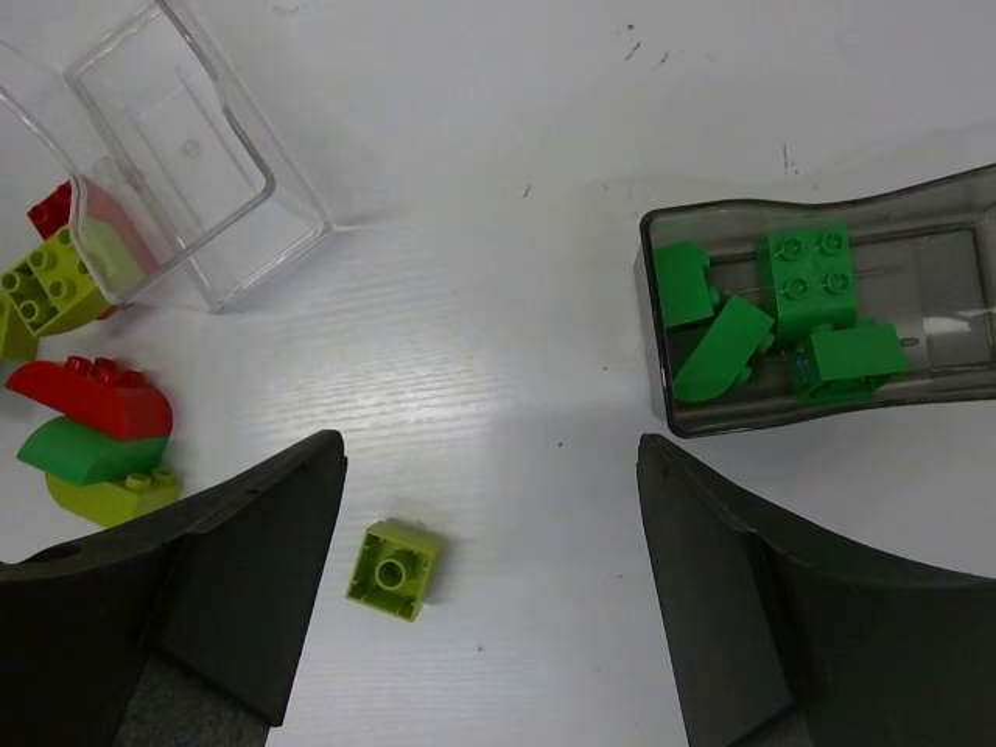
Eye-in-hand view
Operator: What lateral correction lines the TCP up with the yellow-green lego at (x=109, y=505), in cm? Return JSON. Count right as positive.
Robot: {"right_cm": -17.0}
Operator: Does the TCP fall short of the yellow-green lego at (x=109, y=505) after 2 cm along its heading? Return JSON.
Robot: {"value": true}
